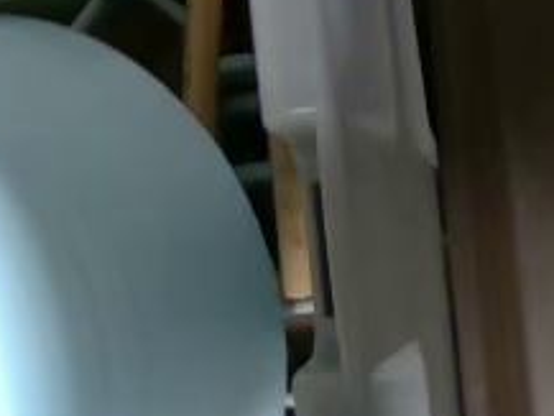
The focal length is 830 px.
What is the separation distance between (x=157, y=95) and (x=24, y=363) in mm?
55

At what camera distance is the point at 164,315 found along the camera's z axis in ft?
0.40

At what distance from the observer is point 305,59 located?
10.5 cm

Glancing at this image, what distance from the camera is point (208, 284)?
0.13m

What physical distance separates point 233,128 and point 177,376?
51 millimetres

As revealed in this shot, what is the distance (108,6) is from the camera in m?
0.17

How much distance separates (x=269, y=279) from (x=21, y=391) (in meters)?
0.05

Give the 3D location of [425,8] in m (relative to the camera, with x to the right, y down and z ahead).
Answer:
(0.034, -0.045, 0.188)

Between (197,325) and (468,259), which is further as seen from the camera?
(468,259)

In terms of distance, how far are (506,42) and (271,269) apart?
80 mm

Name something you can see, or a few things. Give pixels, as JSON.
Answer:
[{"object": "rack wall", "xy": [356, 185]}]

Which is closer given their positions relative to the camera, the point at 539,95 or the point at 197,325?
the point at 197,325

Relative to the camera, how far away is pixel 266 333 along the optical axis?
14.5 cm

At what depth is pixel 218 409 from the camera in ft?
0.43

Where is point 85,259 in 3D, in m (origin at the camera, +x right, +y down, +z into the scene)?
(-0.024, 0.007, 0.114)

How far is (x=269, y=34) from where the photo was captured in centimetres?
10.5

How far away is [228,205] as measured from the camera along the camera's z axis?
14.2cm
